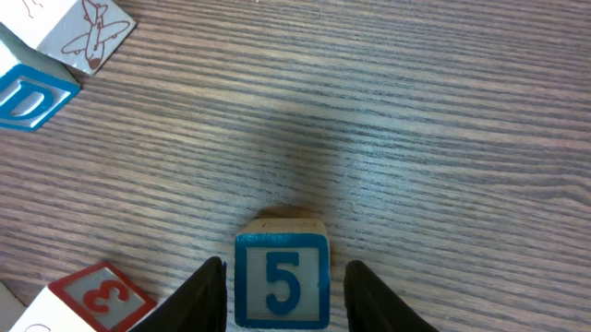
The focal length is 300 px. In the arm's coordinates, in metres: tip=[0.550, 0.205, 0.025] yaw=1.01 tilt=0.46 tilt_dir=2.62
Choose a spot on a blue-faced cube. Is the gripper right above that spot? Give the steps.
Blue-faced cube: pixel (282, 278)
Where the gripper would land: (292, 274)
Error right in the picture ~ -0.003 m
Error up in the picture ~ 0.001 m
Picture right, in the arm's axes = (cos(yaw), sin(yaw)) = (cos(1.01), sin(1.01)) = (0.532, 0.847)
Picture up, in the arm's axes = (-sin(yaw), cos(yaw)) = (-0.847, 0.532)
Move = error right * picture right + error up * picture up = -0.003 * (0.532, 0.847) + 0.001 * (-0.847, 0.532) = (-0.002, -0.002) m
Goal = tip + move = (0.550, 0.205) + (-0.002, -0.002) = (0.548, 0.203) m
Length of the move = sqrt((-0.002)**2 + (-0.002)**2) = 0.003 m
Lined up (within 0.02 m)? 0.003 < 0.02, so yes
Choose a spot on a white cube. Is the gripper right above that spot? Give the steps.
White cube: pixel (75, 29)
Where the gripper would land: (292, 274)
Error right in the picture ~ -0.080 m
Error up in the picture ~ 0.084 m
Picture right, in the arm's axes = (cos(yaw), sin(yaw)) = (cos(1.01), sin(1.01)) = (0.532, 0.847)
Picture up, in the arm's axes = (-sin(yaw), cos(yaw)) = (-0.847, 0.532)
Move = error right * picture right + error up * picture up = -0.080 * (0.532, 0.847) + 0.084 * (-0.847, 0.532) = (-0.114, -0.023) m
Goal = tip + move = (0.550, 0.205) + (-0.114, -0.023) = (0.436, 0.182) m
Length of the move = sqrt((-0.114)**2 + (-0.023)**2) = 0.116 m
Lined up (within 0.02 m)? 0.116 >= 0.02, so no
